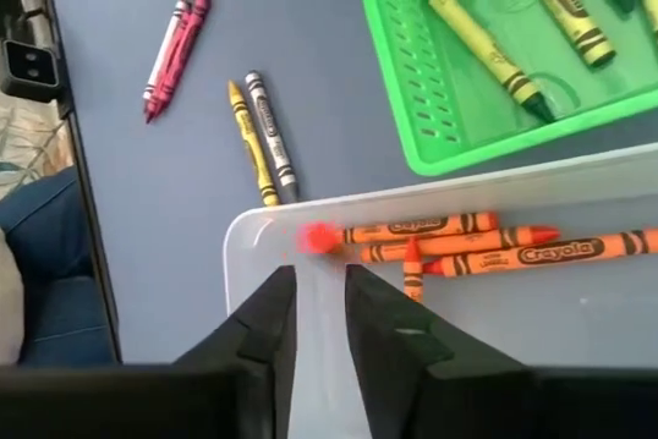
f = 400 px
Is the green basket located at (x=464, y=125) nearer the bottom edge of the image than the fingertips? Nope.
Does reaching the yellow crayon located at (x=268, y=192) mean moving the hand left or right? I'm going with left.
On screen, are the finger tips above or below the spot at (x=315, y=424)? The finger tips appear above the spot at (x=315, y=424) in the shot.
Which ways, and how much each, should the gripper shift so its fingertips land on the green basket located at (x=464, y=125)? The fingertips need to go 7.2 cm to the right, 3.2 cm up and 8.8 cm forward.
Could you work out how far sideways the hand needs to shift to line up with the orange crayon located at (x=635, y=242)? Roughly 11.7 cm to the right for the orange crayon located at (x=635, y=242).
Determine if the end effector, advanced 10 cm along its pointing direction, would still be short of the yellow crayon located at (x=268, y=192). Yep
